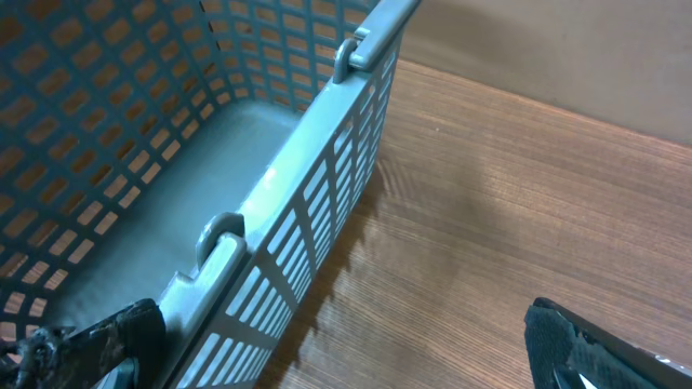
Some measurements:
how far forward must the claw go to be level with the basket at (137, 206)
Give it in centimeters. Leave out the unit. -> 29.6
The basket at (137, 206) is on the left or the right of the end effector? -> left
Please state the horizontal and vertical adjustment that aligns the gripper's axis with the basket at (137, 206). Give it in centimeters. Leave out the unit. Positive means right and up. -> [-25.1, -12.3]
